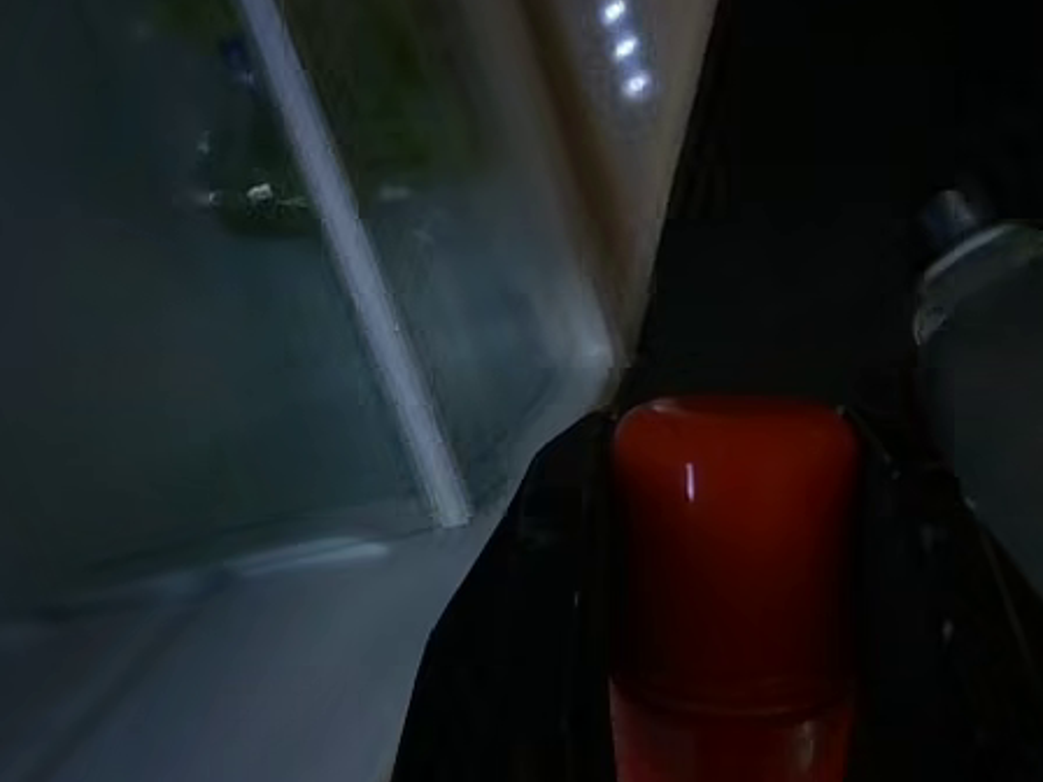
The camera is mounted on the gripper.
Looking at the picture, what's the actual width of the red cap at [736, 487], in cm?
That'd be about 2.0 centimeters.
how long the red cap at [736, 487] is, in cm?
I make the red cap at [736, 487] about 2.8 centimeters.
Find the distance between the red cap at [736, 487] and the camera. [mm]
It's 85 millimeters away.
